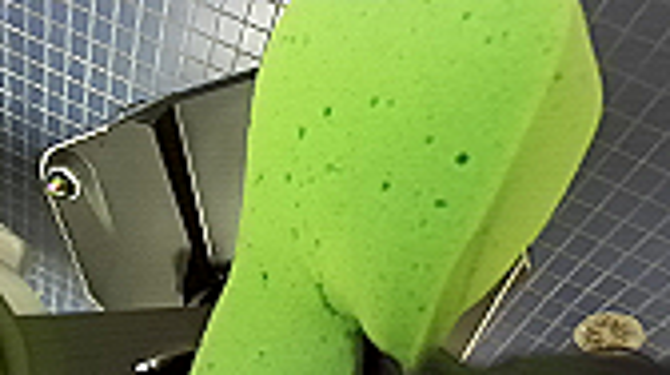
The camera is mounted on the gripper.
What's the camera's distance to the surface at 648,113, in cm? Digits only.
54.9
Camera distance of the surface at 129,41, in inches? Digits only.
27.7
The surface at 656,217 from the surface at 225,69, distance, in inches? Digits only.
32.8
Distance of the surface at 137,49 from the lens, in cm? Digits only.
70.6
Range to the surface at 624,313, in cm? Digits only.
69.5
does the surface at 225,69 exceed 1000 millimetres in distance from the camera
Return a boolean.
False
